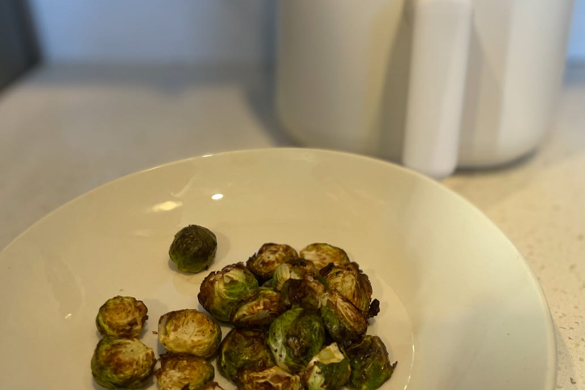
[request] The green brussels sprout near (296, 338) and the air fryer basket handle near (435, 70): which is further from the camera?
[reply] the air fryer basket handle
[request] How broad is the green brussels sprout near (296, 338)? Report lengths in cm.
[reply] 3.0 centimetres
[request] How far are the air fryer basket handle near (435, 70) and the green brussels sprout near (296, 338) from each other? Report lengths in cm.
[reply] 19.0 centimetres
